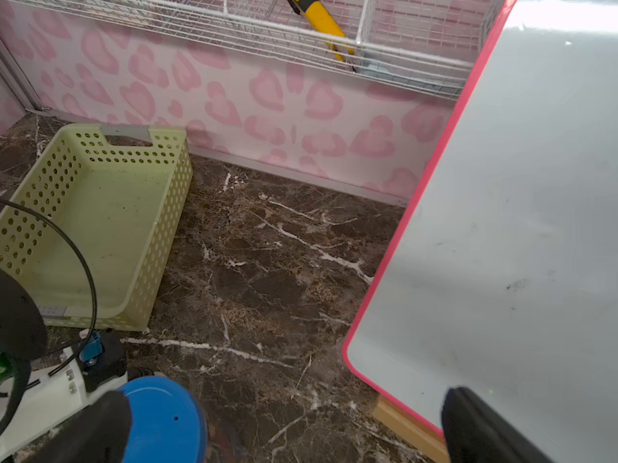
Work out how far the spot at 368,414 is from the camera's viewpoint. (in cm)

37.4 centimetres

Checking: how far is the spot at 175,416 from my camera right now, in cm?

18.0 centimetres

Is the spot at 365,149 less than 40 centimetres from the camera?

no

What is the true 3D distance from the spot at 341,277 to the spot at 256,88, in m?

0.300 metres

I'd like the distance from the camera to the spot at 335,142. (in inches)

20.9 inches

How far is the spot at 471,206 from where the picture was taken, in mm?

240 millimetres

